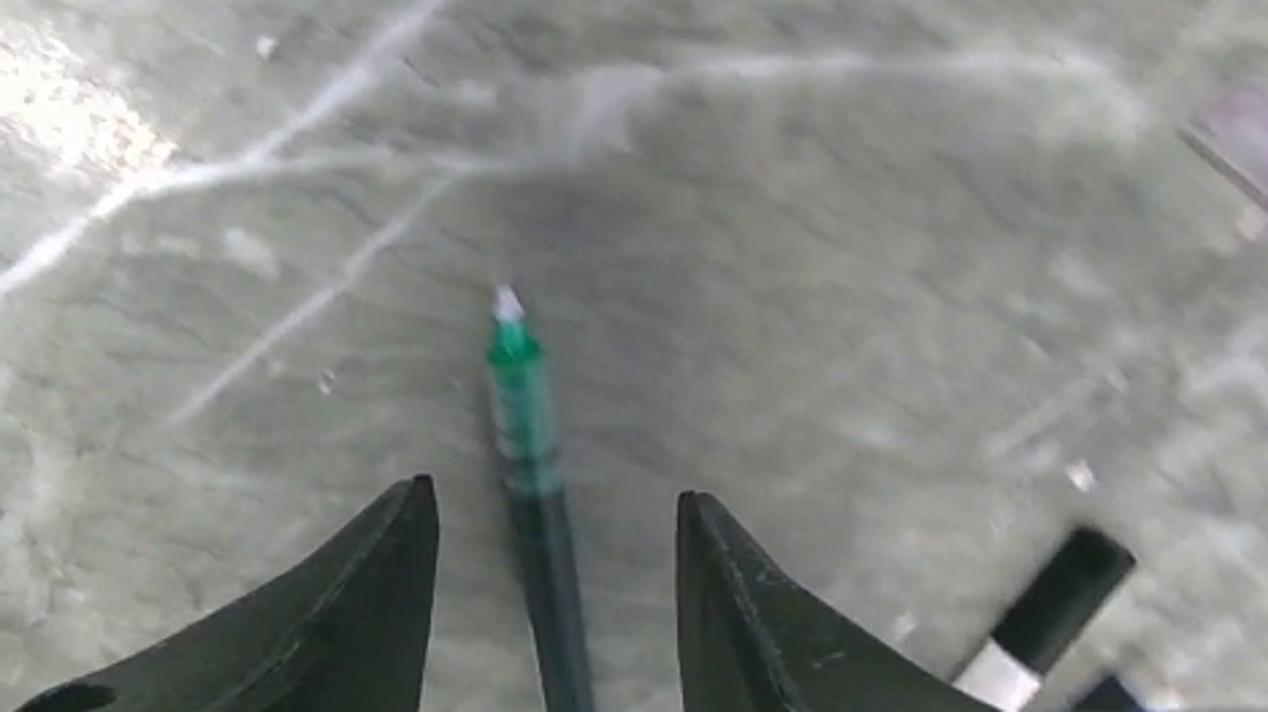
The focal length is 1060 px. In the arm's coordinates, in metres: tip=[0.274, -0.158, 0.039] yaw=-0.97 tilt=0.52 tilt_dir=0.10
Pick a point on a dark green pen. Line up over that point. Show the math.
Dark green pen: at (524, 407)
Where the gripper would land: (525, 435)
Offset right in the image ~ 0.000 m
Offset up in the image ~ 0.005 m
Image right, in the arm's axes = (cos(yaw), sin(yaw)) = (cos(-0.97), sin(-0.97)) = (0.565, -0.825)
Image up, in the arm's axes = (-sin(yaw), cos(yaw)) = (0.825, 0.565)
Move = offset right * image right + offset up * image up = 0.000 * (0.565, -0.825) + 0.005 * (0.825, 0.565) = (0.004, 0.003) m
New position = tip + move = (0.274, -0.158) + (0.004, 0.003) = (0.278, -0.155) m
Length of the move = sqrt(0.004**2 + 0.003**2) = 0.005 m
Lined up before moving (within 0.02 m)? 0.005 < 0.02, so yes
